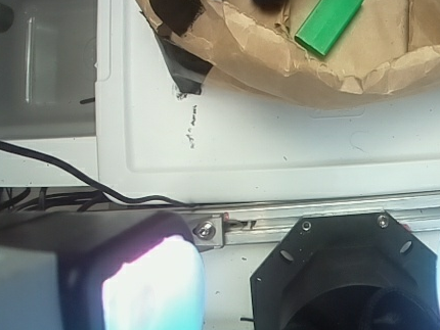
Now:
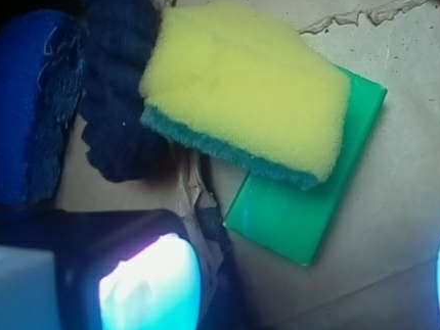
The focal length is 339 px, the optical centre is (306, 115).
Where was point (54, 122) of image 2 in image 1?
out of view
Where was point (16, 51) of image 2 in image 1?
out of view
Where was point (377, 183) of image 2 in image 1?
[352, 43]
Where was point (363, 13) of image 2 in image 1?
out of view
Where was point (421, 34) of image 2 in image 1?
out of view
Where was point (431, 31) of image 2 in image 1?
out of view
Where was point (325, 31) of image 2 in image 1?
out of view
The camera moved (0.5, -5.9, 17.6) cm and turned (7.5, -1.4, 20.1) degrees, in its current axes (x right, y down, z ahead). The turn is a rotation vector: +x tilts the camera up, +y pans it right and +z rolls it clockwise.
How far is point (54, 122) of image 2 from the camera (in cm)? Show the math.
Match in image 1: out of view, so can't triangulate
Estimated depth ≈ 11.6 cm
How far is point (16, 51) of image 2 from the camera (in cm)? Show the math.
Match in image 1: out of view, so can't triangulate
Estimated depth ≈ 11.0 cm
